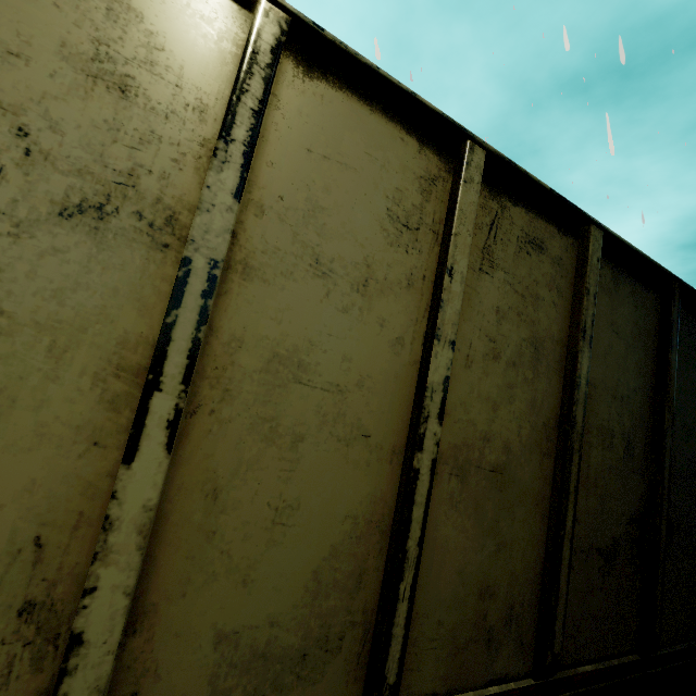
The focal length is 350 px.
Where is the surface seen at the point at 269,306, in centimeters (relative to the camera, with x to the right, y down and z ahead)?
(-33, -17, 144)

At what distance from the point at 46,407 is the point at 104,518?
1.30ft

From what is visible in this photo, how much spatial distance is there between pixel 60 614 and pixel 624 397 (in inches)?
132

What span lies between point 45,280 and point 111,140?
0.54 metres

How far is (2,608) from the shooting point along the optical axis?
103cm

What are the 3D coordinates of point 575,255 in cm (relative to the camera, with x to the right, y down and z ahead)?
(157, -64, 240)

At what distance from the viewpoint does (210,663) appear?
1272 millimetres

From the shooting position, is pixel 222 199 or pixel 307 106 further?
pixel 307 106

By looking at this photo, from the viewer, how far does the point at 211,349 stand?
133 centimetres

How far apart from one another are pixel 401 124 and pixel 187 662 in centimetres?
248

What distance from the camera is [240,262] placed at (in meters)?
1.39

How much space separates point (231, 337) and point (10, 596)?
1013 millimetres

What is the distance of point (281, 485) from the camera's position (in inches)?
55.9

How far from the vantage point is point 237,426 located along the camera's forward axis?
1356 millimetres

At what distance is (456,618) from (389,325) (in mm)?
1536

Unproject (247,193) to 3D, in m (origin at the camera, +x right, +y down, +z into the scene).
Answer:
(-0.41, -0.63, 1.42)

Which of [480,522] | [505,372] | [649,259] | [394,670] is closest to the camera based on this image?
[394,670]

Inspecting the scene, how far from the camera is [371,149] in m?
1.70

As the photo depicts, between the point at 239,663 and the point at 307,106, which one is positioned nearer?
the point at 239,663

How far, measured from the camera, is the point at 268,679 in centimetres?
136

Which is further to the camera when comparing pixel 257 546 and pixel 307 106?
pixel 307 106

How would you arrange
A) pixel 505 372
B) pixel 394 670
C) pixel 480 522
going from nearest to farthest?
pixel 394 670 → pixel 480 522 → pixel 505 372

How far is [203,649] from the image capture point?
1266 mm
